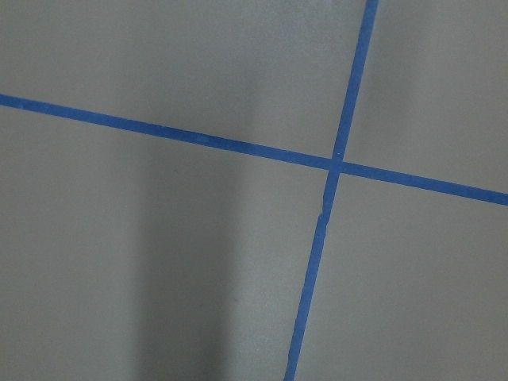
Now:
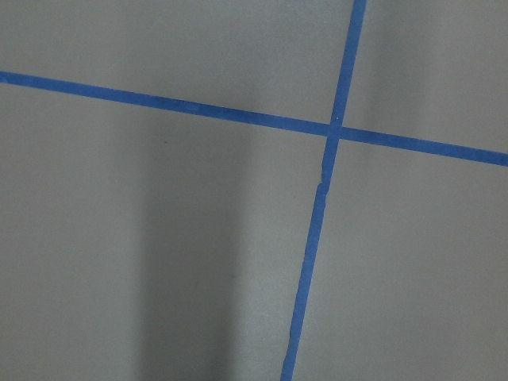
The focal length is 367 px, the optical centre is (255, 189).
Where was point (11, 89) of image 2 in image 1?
[26, 115]
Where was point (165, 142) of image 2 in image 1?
[174, 171]
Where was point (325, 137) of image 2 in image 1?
[326, 171]
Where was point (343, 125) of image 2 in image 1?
[344, 160]
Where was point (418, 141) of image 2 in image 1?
[414, 178]
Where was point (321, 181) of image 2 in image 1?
[321, 212]
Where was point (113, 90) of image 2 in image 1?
[126, 119]
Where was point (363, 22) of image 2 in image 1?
[365, 65]
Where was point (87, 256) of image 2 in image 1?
[94, 278]
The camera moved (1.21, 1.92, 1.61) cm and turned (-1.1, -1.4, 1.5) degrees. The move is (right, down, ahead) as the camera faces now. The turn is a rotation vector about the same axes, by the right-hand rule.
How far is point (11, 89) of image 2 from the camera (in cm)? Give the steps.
In image 1: (26, 115)
Lens distortion: small
With the camera's turn undone = (26, 115) rotated by (1.1, 1.4, -1.5) degrees = (36, 115)
Shift in y = 115 - 89 = 26 px
Pixels from centre = 115 - 189 = -74 px
Depth = (focal length · move down - pixels from centre · move ahead) / shift = (367 · 1.92 - (-74) · 1.61) / 26 = (704.64 - (-119.14)) / 26 = 823.78 / 26 = 31.7 cm
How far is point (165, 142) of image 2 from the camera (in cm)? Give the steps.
In image 1: (174, 171)
Lens distortion: small
With the camera's turn undone = (174, 171) rotated by (1.1, 1.4, -1.5) degrees = (183, 166)
Shift in y = 166 - 142 = 24 px
Pixels from centre = 166 - 189 = -23 px
Depth = (focal length · move down - pixels from centre · move ahead) / shift = (367 · 1.92 - (-23) · 1.61) / 24 = (704.64 - (-37.03)) / 24 = 741.67 / 24 = 30.9 cm
